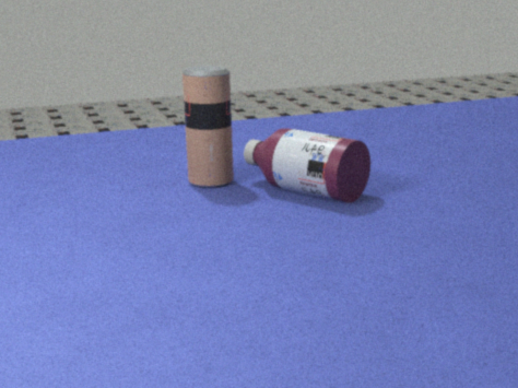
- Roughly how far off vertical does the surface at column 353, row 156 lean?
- approx. 0 degrees
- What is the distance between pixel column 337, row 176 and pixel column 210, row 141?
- approx. 159 mm
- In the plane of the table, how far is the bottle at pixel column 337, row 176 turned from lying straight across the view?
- approx. 39 degrees
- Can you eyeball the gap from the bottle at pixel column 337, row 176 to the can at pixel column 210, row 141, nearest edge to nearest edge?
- approx. 13 mm
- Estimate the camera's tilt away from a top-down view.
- approx. 72 degrees
